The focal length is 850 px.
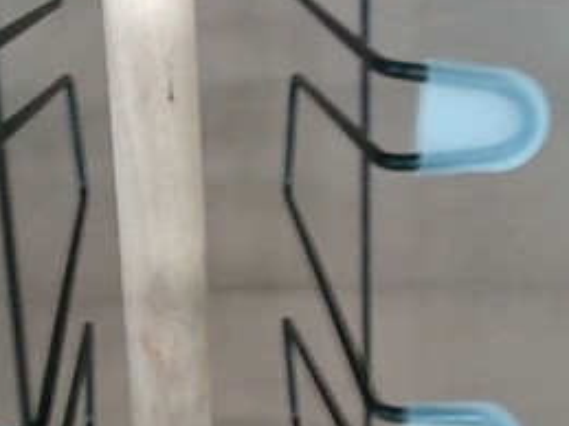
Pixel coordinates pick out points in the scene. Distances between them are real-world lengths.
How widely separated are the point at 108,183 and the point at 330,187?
0.313 feet

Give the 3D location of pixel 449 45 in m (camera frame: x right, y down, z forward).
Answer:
(0.067, -0.070, 0.354)

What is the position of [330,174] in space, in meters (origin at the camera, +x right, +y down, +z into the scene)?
(0.019, -0.017, 0.366)

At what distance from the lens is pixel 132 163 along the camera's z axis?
130mm

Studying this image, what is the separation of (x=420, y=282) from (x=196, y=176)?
26.0 centimetres

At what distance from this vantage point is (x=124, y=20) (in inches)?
4.91

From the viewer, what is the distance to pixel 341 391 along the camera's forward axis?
0.39 metres

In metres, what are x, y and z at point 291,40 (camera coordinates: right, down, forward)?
(0.002, -0.071, 0.351)

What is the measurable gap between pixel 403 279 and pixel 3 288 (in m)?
0.18

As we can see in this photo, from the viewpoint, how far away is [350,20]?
35.1 centimetres

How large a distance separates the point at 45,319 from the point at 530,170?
0.22m

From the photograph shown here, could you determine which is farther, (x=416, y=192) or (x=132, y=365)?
(x=416, y=192)

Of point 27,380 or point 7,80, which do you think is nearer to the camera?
point 7,80

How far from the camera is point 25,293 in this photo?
1.228 ft

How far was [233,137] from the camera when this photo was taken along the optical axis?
36.1 cm

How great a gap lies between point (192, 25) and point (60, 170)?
0.809 ft

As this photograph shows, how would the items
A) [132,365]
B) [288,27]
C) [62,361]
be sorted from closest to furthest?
[132,365] < [288,27] < [62,361]

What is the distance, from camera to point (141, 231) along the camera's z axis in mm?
132

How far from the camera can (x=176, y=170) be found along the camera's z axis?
130 mm

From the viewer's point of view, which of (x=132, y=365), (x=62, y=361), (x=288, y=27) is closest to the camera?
(x=132, y=365)

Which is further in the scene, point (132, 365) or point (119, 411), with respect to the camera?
point (119, 411)

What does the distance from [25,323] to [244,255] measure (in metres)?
0.10

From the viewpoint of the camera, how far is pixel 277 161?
0.36m
